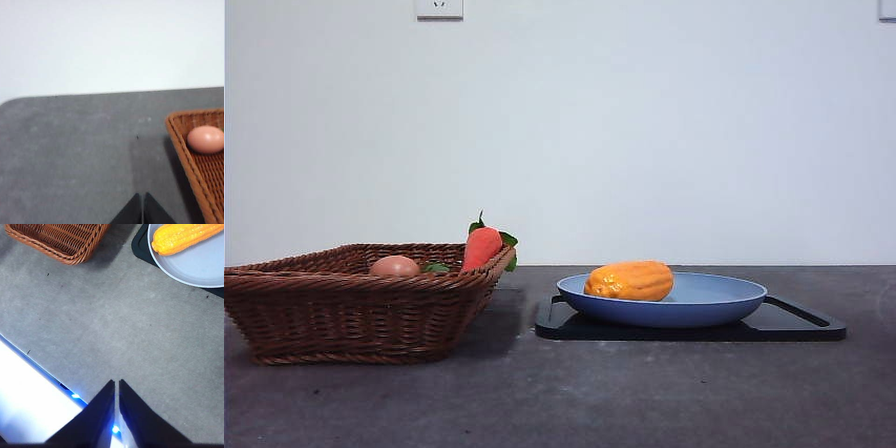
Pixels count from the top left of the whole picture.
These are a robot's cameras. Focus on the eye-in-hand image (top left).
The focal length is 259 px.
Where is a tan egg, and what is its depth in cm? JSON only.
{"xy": [207, 140], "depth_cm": 38.9}
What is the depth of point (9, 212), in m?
0.325
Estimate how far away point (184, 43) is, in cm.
69.6
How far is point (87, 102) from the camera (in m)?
0.682
